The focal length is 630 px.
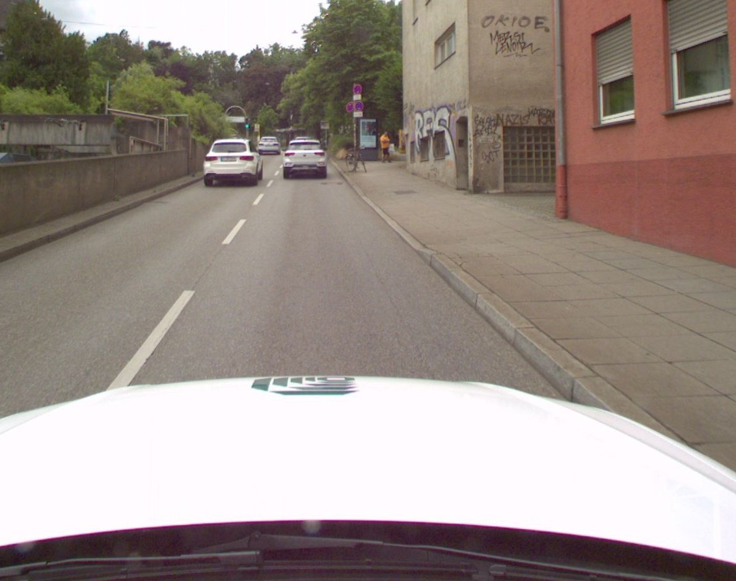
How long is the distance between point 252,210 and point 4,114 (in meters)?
18.3

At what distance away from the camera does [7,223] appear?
895 centimetres

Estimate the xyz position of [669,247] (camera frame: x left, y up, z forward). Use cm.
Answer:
(-345, 56, 790)

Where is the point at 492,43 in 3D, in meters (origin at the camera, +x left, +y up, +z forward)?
(-3.17, 6.20, 15.66)

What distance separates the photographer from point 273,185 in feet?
69.7

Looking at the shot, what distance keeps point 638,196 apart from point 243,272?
5131 millimetres

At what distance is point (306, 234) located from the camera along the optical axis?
34.1 feet

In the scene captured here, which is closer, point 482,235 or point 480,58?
point 482,235

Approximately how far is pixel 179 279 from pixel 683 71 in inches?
255

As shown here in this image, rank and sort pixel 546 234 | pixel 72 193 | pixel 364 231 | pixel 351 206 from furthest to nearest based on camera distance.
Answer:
pixel 351 206 → pixel 72 193 → pixel 364 231 → pixel 546 234

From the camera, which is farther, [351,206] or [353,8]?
[353,8]

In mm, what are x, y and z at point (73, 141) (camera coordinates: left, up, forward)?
(11816, 5694, 23493)

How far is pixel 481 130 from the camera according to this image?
51.5 feet

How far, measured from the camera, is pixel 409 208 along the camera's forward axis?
13.4m

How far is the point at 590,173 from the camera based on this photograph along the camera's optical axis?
32.0ft

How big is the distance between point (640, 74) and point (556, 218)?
3.00 m

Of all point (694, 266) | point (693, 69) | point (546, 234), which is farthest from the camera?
point (546, 234)

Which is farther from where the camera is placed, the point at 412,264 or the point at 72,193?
the point at 72,193

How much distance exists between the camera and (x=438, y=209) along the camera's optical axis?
1302 cm

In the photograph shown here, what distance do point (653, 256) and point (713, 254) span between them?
550 millimetres

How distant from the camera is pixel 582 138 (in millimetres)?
9904

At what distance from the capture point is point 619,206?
901 cm

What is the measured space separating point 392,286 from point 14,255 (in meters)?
5.16
